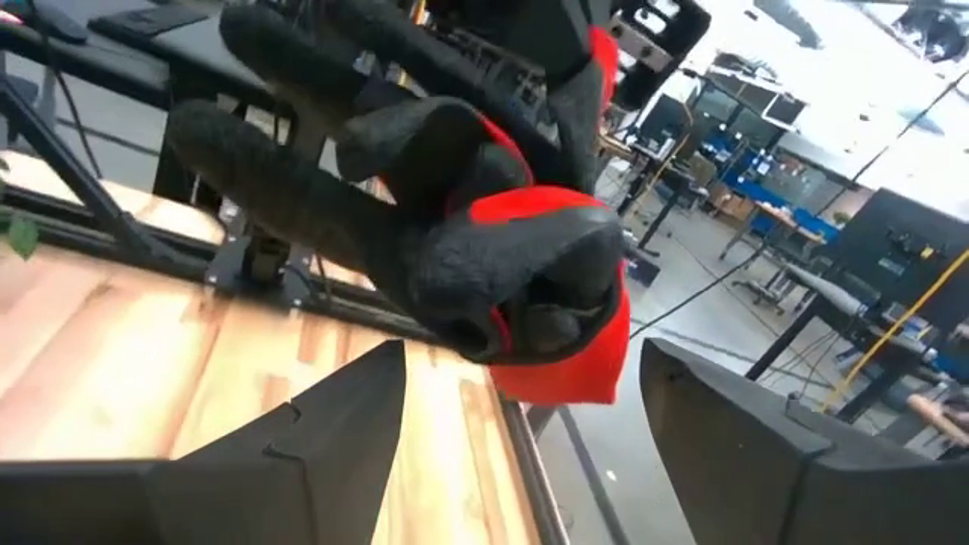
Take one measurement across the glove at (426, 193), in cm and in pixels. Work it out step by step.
Real size ≈ 12.3 cm
Edges: (169, 121), (621, 248)
Size in pixels = √((621 − 169)² + (248 − 121)²) = 470 px
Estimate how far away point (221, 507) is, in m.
0.04
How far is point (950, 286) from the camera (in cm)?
205.7
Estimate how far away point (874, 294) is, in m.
2.33
